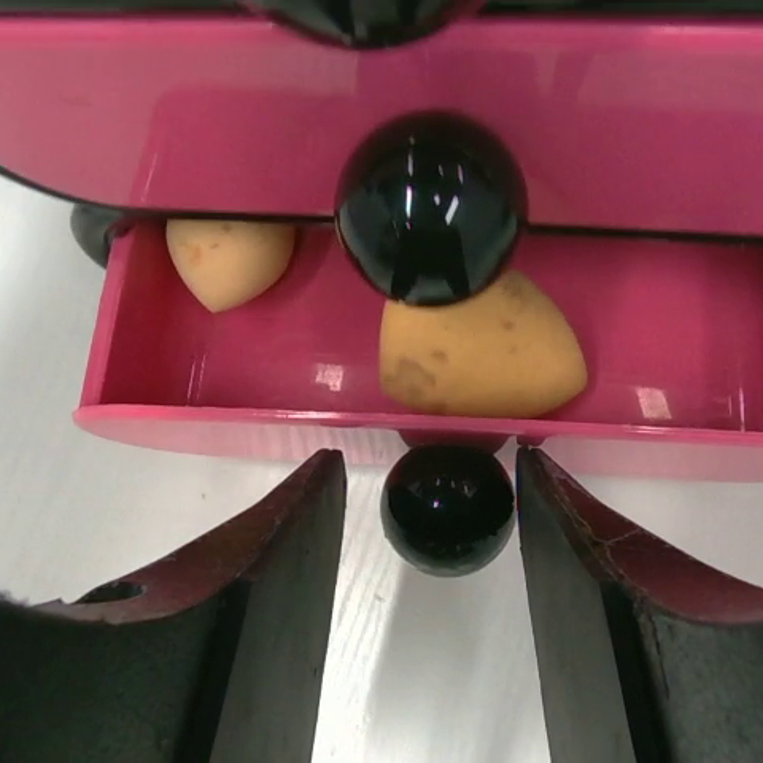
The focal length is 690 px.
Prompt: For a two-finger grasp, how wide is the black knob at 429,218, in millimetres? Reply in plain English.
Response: Side to side, the width of the black knob at 429,218 is about 28 mm.

